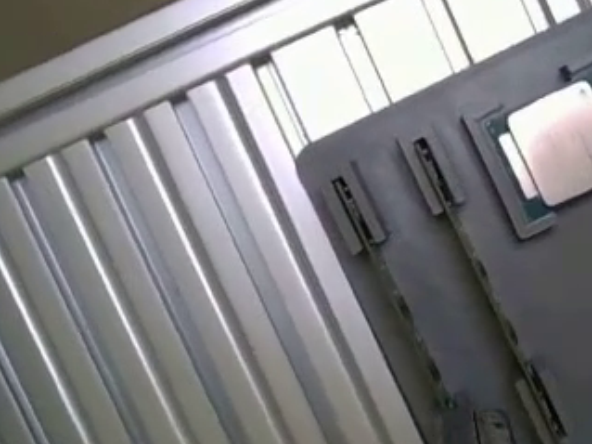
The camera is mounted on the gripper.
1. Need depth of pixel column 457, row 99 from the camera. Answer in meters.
0.305 meters
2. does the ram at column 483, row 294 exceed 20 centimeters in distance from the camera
yes
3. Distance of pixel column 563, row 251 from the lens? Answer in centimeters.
29.9 centimeters
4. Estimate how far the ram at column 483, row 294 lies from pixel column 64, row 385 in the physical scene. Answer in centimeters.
19.3 centimeters
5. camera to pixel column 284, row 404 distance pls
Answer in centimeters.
33.2 centimeters
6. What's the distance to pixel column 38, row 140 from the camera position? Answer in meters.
0.344 meters
